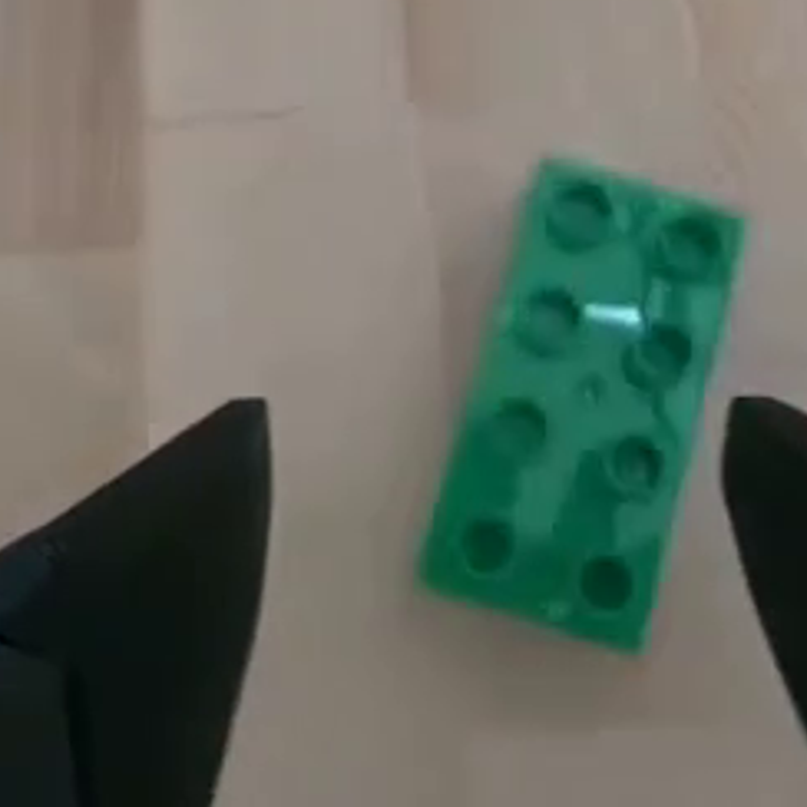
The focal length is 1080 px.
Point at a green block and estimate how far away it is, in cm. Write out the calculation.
Pixel: (587, 451)
Edges: (527, 621), (647, 187)
Span in the image = √((647 − 527)² + (621 − 187)²) = 450 px
Actual span ≈ 6.1 cm
Distance from the camera = focal length × actual span ÷ span in the image = 1080 × 6.1 ÷ 450 = 14.6 cm
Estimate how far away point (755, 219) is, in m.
0.17
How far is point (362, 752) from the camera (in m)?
0.15
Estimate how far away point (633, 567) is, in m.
0.14
